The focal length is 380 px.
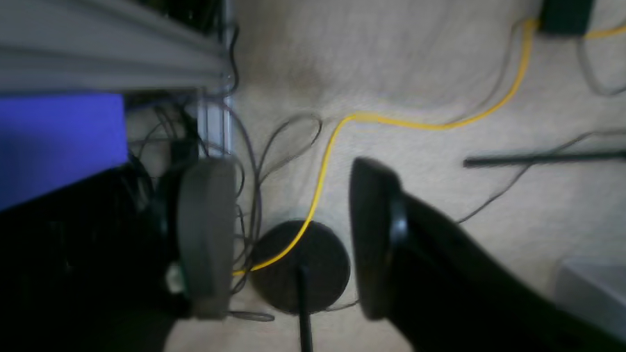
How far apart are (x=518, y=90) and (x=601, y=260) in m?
0.453

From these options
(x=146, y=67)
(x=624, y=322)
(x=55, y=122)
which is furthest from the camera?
(x=624, y=322)

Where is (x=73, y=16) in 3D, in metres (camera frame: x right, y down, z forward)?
(-0.135, -0.089, 0.212)

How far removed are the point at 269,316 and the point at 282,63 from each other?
0.556 m

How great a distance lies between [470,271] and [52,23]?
0.227 m

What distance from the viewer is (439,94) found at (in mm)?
767

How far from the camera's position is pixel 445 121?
781mm

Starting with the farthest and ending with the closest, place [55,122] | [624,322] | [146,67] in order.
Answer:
[624,322] → [146,67] → [55,122]

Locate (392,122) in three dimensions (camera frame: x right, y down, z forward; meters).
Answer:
(0.155, -0.103, 0.774)

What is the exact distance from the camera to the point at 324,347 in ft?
2.957

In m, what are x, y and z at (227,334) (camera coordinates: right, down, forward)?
(-0.206, 0.383, 0.878)

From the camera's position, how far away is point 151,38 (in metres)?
0.322

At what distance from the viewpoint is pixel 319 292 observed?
32.19 inches

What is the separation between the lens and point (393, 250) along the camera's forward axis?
85mm

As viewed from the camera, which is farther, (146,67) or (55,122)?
(146,67)

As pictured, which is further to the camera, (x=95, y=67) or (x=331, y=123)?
(x=331, y=123)

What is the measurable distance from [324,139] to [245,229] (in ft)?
0.827

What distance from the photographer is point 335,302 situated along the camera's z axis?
2.859 ft

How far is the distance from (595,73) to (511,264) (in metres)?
0.416

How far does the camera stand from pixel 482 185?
82.0 centimetres

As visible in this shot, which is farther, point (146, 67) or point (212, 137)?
point (212, 137)

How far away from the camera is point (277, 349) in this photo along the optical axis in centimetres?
89.7

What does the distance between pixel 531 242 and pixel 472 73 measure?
401 millimetres
